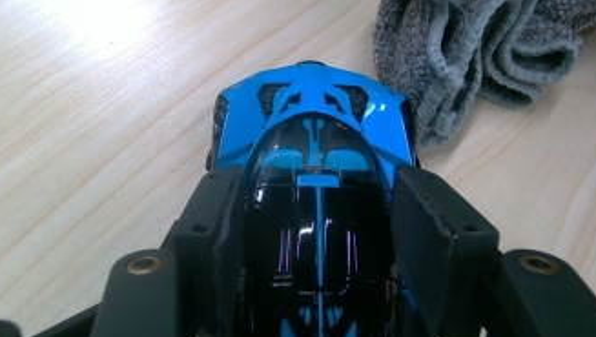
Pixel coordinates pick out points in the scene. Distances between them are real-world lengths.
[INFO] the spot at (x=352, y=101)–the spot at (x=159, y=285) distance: 3in
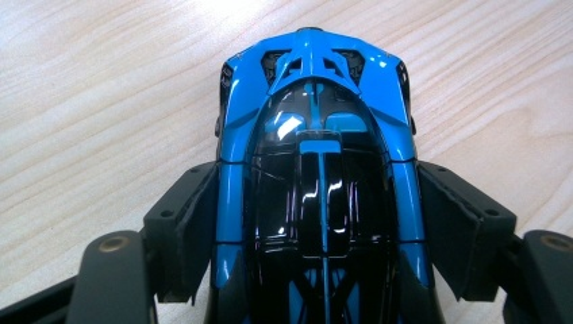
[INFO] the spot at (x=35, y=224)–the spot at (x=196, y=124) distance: 3in
